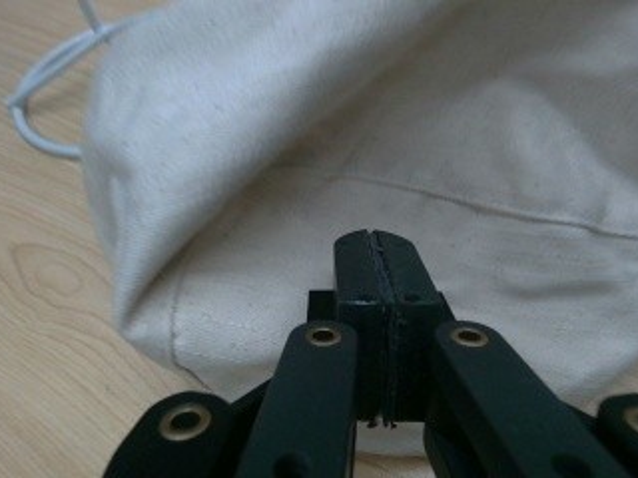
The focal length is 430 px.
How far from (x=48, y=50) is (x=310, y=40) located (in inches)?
10.89

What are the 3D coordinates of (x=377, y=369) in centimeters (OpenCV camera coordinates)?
(1.1, 2.4, 8.1)

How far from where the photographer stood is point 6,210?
21.5 centimetres

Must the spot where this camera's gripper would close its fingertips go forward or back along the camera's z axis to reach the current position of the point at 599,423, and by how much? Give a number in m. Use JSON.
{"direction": "back", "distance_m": 0.057}

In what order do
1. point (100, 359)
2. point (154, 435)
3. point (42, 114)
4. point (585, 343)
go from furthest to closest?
1. point (42, 114)
2. point (100, 359)
3. point (585, 343)
4. point (154, 435)

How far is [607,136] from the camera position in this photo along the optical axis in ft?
0.44

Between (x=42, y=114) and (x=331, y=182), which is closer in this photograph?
(x=331, y=182)

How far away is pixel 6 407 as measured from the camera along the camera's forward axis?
0.16 meters

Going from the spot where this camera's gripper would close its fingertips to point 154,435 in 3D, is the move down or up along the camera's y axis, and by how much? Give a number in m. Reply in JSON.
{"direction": "down", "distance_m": 0.018}

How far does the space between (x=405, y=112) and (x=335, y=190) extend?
3.4 cm

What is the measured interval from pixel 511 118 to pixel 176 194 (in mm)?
103

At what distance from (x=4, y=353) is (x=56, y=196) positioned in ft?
0.27

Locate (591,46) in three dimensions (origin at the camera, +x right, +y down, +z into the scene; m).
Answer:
(0.080, -0.057, 0.124)

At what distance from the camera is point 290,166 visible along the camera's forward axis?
13.9 centimetres

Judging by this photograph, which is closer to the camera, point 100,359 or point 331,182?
point 331,182

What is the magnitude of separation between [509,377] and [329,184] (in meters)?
0.09

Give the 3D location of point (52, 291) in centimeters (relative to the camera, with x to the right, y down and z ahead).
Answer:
(-11.2, 2.2, 18.5)

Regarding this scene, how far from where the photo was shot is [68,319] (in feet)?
0.58

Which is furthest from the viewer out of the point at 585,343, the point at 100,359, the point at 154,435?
the point at 100,359

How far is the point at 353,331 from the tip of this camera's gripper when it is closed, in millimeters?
41

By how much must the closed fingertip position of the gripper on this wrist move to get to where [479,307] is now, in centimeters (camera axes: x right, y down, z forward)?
(4.0, 1.6, 2.8)

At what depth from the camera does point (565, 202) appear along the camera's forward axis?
13.7 centimetres

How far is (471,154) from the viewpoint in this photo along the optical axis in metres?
0.14

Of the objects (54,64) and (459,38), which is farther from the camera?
(54,64)

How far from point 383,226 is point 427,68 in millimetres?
50

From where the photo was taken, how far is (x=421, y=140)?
14.1cm

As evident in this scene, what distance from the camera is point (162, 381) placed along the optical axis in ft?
0.52
